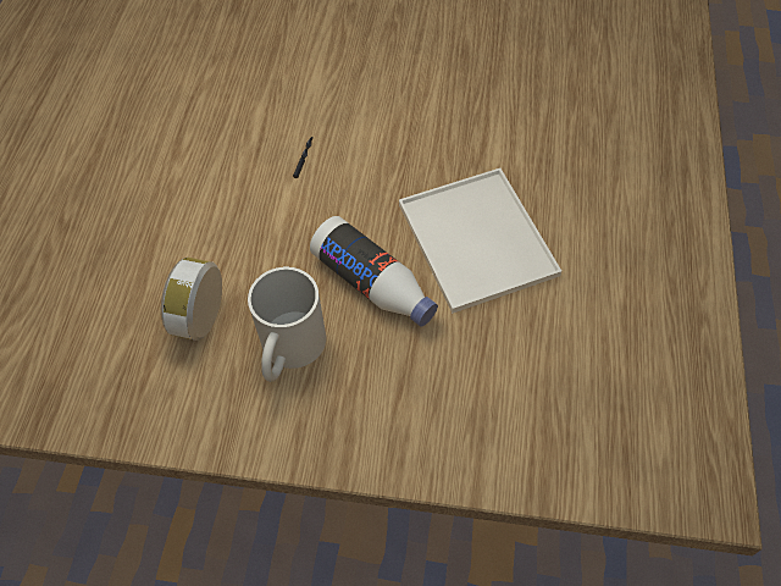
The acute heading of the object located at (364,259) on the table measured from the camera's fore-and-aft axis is 45°.
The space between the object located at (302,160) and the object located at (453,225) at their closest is 131 mm.
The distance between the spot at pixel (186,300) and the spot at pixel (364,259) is 191 mm.
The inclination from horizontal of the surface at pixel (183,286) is 13°.
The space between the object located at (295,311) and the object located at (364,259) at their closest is 48 mm.
